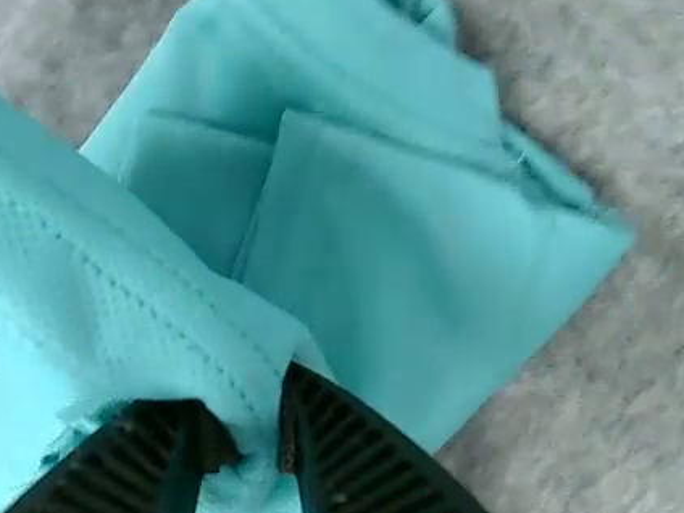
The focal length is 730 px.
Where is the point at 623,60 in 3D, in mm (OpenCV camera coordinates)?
(68, -47, 185)

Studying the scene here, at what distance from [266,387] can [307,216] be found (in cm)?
6.9

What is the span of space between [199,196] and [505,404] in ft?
0.316

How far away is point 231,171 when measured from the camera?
184 millimetres

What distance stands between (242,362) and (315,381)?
0.013 metres

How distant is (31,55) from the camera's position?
184 mm

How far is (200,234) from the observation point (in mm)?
183

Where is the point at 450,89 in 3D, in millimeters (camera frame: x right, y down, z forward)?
(27, -41, 184)

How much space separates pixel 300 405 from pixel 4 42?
0.132 meters

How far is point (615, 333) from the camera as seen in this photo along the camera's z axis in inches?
7.64

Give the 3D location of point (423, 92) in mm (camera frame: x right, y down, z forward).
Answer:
(20, -40, 183)

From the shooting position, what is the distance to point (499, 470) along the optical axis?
199 mm

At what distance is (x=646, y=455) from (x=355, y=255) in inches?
3.66

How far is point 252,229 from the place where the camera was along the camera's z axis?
183 mm

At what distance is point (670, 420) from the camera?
7.76 inches

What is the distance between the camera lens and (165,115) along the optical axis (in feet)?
0.597

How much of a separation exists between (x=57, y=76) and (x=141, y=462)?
0.123 metres

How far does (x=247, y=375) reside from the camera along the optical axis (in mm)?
117
